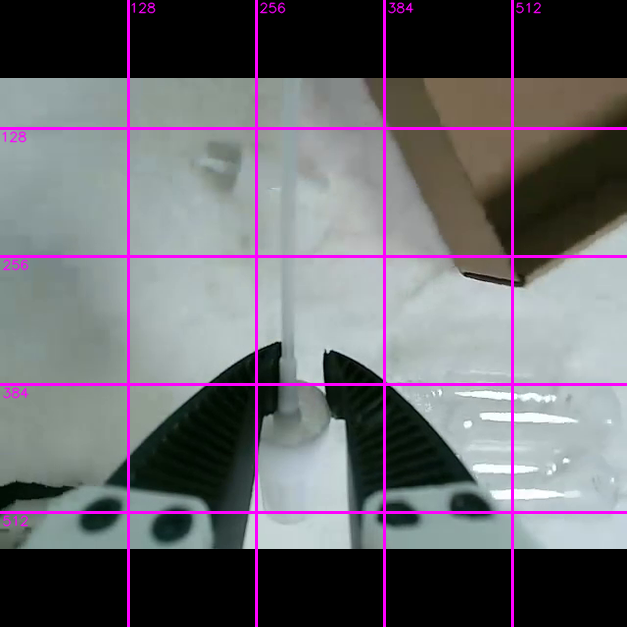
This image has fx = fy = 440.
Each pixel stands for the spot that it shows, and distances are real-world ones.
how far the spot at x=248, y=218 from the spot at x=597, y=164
0.212 m

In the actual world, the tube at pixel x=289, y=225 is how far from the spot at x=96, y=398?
0.129 m

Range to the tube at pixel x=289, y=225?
0.230 m

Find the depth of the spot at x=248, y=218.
0.226 m

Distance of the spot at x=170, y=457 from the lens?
0.090 m

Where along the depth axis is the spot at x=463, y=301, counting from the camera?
0.249 m

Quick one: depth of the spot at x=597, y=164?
0.267 m

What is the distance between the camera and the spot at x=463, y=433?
0.257 m

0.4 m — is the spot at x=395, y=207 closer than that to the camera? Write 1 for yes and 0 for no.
1

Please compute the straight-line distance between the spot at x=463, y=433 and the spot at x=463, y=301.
0.077 m

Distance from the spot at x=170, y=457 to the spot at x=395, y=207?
0.186 m

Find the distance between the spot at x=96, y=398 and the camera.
0.219 m

